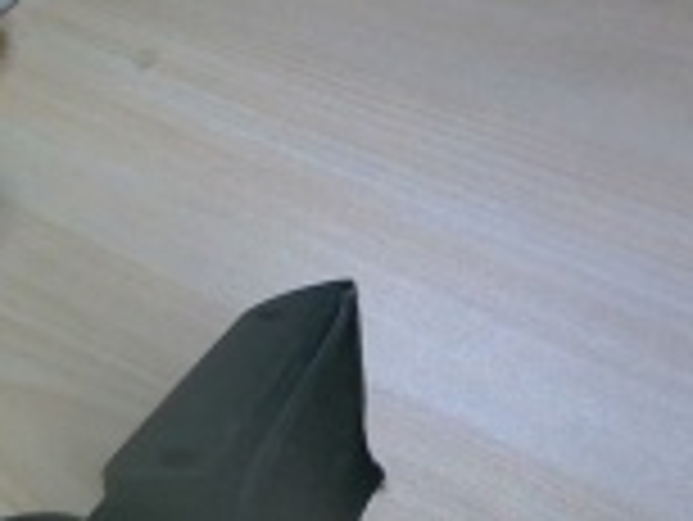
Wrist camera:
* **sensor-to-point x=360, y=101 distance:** 21 cm.
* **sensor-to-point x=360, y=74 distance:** 21 cm.
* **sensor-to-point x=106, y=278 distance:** 21 cm.
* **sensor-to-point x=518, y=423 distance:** 16 cm.
